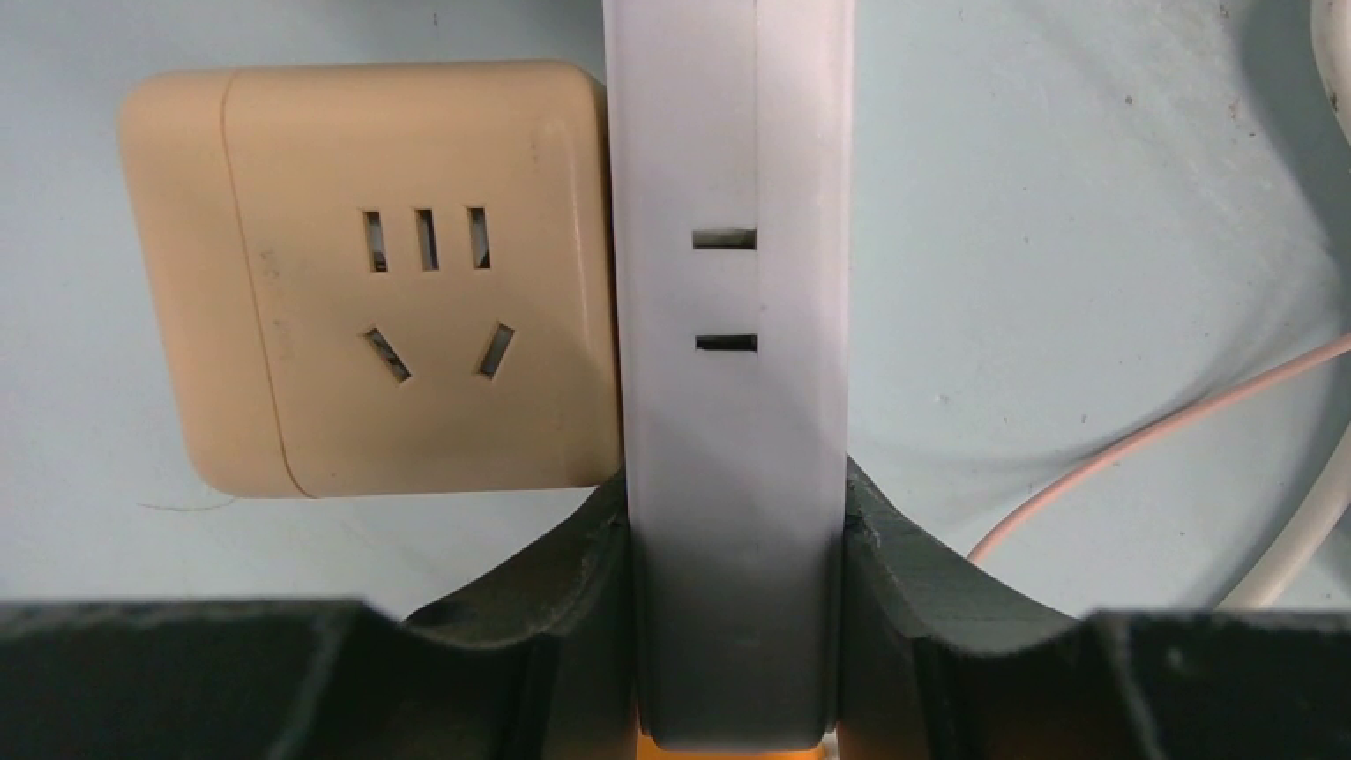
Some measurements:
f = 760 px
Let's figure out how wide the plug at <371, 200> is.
5.7 cm
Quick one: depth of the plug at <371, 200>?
9.1 cm
